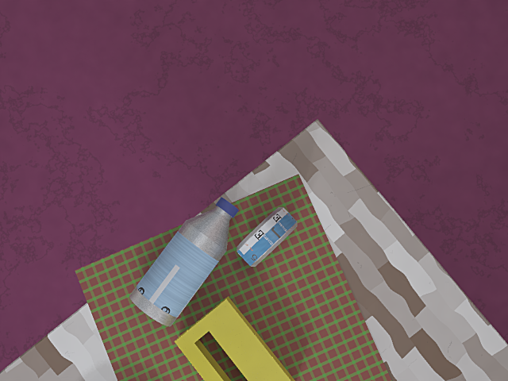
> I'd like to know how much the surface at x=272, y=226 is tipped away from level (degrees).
17
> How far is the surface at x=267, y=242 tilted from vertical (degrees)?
81
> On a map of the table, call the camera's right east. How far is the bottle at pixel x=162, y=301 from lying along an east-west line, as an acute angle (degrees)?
54
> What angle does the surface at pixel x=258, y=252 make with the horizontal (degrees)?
33
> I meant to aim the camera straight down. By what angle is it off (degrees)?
7
